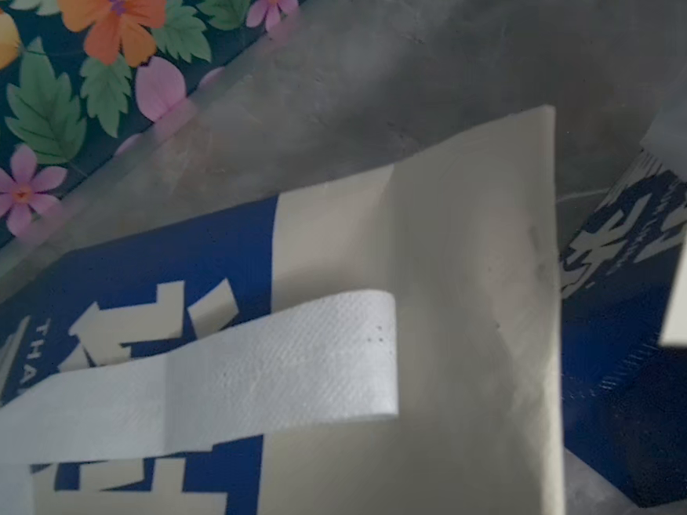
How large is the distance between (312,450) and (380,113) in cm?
34.5

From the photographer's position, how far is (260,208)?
0.156 m

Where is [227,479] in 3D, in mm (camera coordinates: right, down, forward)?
(-24, 44, 108)

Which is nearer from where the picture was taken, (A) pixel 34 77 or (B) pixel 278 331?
(B) pixel 278 331

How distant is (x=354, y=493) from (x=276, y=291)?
5.3 cm

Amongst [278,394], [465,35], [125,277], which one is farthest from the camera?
[465,35]

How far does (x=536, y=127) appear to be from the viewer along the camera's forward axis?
108mm

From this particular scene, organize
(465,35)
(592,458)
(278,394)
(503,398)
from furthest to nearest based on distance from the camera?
(465,35) → (592,458) → (278,394) → (503,398)

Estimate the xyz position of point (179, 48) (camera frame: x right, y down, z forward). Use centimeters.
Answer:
(-12.4, -14.7, 44.1)

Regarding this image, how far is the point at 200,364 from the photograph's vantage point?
0.126m

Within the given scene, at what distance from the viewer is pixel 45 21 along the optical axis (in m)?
0.367

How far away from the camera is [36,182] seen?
40.5 centimetres

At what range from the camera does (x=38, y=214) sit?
1.356 feet

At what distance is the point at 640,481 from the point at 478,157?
22.0 centimetres

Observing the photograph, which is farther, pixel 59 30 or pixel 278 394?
pixel 59 30

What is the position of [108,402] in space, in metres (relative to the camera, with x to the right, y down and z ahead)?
(-0.059, 0.035, 0.136)

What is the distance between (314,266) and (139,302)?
0.201 feet

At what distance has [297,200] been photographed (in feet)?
0.486

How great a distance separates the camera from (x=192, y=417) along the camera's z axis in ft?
0.397

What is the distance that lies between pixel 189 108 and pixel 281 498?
1.259 feet

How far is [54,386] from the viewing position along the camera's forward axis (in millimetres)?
148

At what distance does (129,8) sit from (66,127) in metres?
0.089

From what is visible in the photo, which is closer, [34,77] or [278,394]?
[278,394]
